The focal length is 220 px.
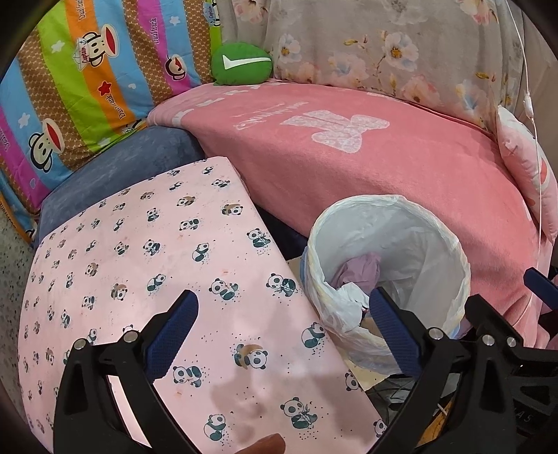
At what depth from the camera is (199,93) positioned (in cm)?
86.9

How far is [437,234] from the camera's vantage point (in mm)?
285

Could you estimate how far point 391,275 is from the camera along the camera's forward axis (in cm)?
40.9

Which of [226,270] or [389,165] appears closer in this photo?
[226,270]

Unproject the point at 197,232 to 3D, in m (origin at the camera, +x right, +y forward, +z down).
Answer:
(-0.133, 0.313, 0.005)

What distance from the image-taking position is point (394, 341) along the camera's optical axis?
0.08 meters

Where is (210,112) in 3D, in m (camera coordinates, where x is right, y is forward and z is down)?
(-0.250, 0.619, -0.394)

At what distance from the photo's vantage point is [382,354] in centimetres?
17.3

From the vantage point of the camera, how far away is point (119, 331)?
0.20m

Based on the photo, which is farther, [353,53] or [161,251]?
[353,53]

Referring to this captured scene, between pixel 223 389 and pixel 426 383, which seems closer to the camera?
pixel 426 383

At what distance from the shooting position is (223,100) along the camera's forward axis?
72.3 cm

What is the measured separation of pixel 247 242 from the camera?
296 mm

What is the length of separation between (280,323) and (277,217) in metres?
0.38

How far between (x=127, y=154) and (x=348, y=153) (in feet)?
2.52

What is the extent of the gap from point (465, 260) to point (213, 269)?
35.9 cm

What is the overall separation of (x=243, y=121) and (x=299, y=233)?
0.34 meters

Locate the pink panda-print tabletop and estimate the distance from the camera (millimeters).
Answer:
(140, 244), 298 millimeters
